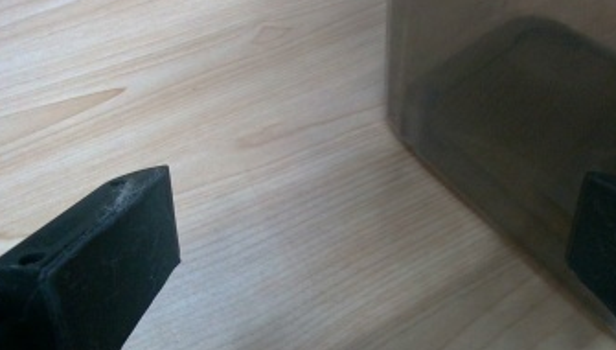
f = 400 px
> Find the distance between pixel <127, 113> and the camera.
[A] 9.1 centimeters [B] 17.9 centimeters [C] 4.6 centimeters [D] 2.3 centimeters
[B]
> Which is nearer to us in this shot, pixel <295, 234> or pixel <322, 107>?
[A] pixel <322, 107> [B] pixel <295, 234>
[B]
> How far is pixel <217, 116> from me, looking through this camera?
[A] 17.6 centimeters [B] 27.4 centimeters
[A]
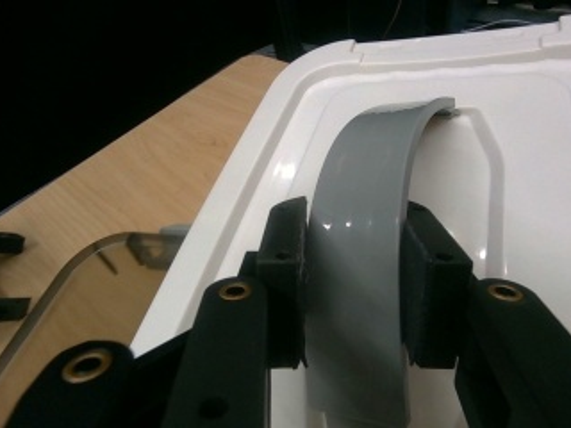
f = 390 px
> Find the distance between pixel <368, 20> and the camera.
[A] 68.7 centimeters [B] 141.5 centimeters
[B]
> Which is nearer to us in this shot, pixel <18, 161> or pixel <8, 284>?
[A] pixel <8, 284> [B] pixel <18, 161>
[A]
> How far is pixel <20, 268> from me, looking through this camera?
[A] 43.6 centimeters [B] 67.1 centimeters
[A]
